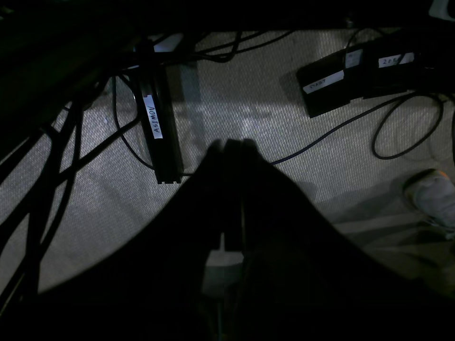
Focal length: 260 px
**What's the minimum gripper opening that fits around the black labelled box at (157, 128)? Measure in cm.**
Maybe 6.3 centimetres.

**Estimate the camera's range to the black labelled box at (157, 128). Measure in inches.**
Maybe 19.7 inches.

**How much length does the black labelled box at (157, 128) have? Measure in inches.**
8.9 inches.

